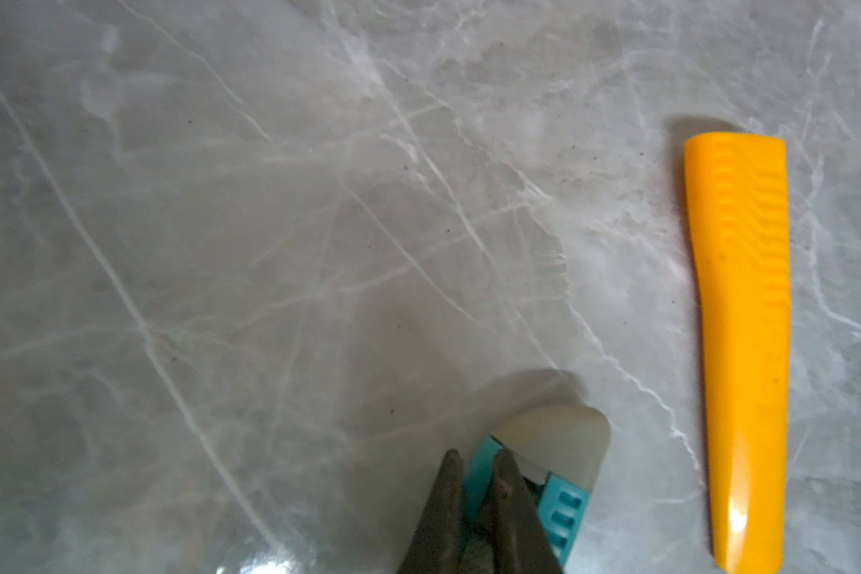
Q1. how do i move the hand so it points straight at the yellow plastic bar seen at (734, 164), left/right and up/down
Measure in cm. Just the number. Count left and down as positive.
A1. -8.7, -6.7

Q2. Give the along-axis distance from the fingertip plane to the yellow plastic bar seen at (734, 164). Measure in cm. Just the number.
A2. 5.7

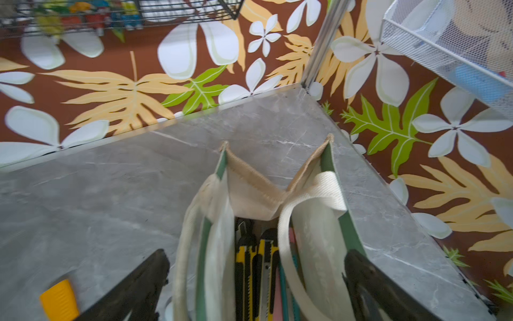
Q3. how do i move the hand so it points straight at the yellow ribbed plastic handle seen at (57, 299), left/right and up/down
Measure in cm. Just the number. Positive means left and down.
A3. +30.0, +21.3

Q4. Give the along-axis distance from the fingertip plane to the yellow ribbed plastic handle seen at (57, 299). Measure in cm. Just the number.
A4. 9.1

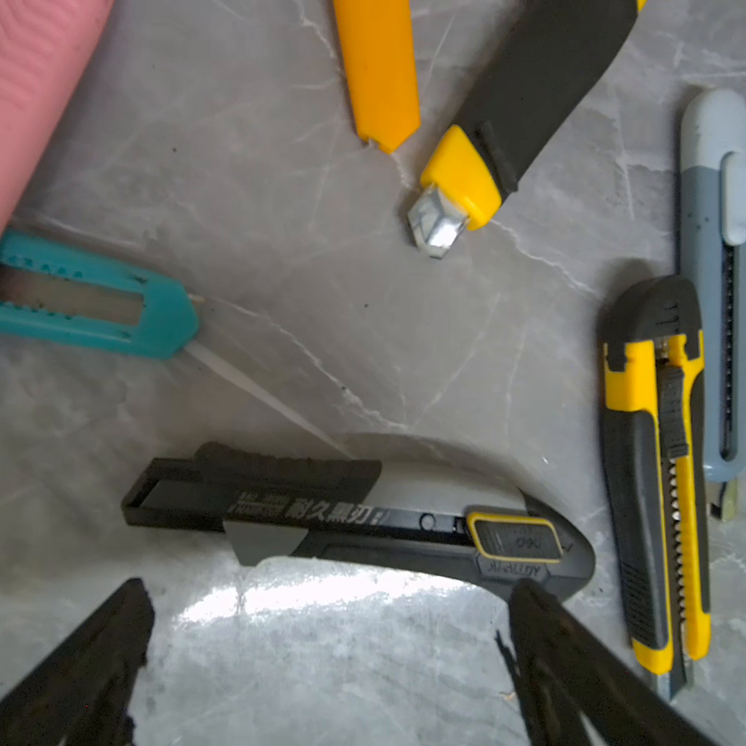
Q5. how do i move the hand so it points straight at the yellow-and-black utility knife seen at (651, 423), left/right and up/down
Measure in cm. Just the number. Positive means left and down.
A5. -12.0, -0.1

Q6. Give the along-axis distance from the fingertip plane to the yellow-and-black utility knife seen at (651, 423). Measure in cm. Just the number.
A6. 6.7

